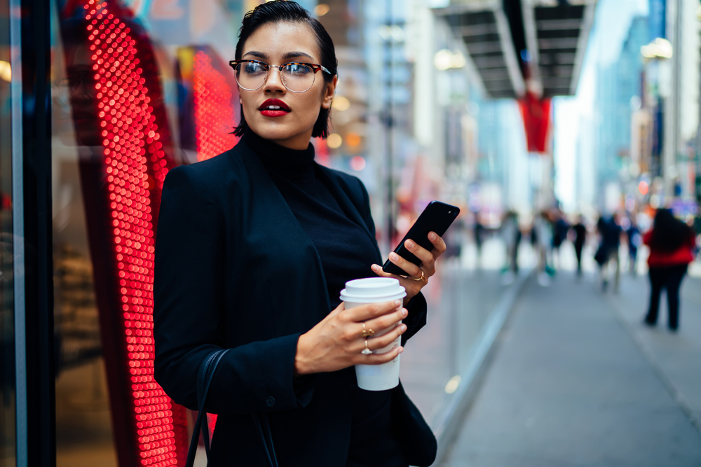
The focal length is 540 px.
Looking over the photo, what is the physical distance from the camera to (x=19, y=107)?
1.22 m

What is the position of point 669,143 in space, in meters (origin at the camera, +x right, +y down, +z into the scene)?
(11.65, -3.31, 19.88)

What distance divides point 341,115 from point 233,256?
239 cm

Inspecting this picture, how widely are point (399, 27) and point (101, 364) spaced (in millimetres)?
3533

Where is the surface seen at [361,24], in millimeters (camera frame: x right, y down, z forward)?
(70, -1340, 3486)

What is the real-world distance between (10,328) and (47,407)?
0.22 metres

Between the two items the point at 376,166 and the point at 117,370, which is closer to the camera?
the point at 117,370

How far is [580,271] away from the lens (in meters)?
14.9

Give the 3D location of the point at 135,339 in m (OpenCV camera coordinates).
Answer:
(-0.60, 0.30, 1.53)

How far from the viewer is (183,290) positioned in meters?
0.99

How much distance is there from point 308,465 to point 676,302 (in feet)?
26.1

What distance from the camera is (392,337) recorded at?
3.13 feet

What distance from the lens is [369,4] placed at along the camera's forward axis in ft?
12.0

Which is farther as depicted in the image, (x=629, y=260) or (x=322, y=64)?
(x=629, y=260)

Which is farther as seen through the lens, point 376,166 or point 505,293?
point 505,293

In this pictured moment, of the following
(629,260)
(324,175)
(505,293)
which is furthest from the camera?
(629,260)

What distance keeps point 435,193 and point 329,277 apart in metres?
4.20

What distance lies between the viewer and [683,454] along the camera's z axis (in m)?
3.76

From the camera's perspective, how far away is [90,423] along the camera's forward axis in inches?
60.4

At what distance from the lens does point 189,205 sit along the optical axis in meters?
1.04

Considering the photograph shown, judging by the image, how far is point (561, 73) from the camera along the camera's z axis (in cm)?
1412

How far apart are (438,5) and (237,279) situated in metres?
5.33

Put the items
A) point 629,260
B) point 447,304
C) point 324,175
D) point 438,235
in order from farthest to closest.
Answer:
1. point 629,260
2. point 447,304
3. point 324,175
4. point 438,235
